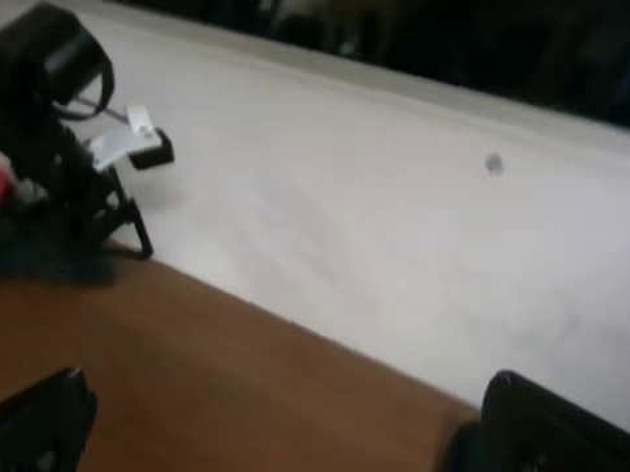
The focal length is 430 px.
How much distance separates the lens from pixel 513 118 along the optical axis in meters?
0.466

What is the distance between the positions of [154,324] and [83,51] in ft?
1.274

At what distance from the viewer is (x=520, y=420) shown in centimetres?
8.4

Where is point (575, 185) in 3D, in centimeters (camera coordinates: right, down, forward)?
(27.6, -5.4, 46.8)

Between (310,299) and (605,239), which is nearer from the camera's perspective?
(605,239)

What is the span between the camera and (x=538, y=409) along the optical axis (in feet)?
0.256

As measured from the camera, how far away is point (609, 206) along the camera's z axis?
0.464m

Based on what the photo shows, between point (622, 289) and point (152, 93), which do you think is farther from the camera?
point (152, 93)

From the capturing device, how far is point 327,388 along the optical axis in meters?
0.585

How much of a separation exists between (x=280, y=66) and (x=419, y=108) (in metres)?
0.181

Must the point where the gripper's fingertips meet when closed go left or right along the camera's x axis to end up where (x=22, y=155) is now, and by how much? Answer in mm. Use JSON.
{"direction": "left", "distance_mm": 246}

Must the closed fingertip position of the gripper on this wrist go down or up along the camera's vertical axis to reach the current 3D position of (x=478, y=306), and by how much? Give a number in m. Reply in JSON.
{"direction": "down", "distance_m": 0.055}

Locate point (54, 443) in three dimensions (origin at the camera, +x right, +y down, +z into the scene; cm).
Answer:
(-5.0, 4.0, 7.8)

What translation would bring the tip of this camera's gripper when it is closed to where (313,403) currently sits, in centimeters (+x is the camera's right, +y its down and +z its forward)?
(0.3, 18.4, 46.2)

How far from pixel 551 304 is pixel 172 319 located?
0.509 m

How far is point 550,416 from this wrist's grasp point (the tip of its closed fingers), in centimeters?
5.1

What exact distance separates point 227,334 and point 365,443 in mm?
241

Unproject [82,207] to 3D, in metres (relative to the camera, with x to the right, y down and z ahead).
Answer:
(-0.218, -0.026, 0.384)

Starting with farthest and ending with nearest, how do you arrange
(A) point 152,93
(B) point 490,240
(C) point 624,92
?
(A) point 152,93 → (B) point 490,240 → (C) point 624,92

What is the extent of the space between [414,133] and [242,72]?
23.6cm

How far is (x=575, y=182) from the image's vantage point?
1.531 ft

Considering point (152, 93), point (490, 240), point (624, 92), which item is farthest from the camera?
point (152, 93)

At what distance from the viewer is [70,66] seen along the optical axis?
34.7cm

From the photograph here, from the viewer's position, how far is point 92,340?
560mm

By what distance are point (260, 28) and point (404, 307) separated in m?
0.416

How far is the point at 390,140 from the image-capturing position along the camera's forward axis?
518mm

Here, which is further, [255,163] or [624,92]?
[255,163]
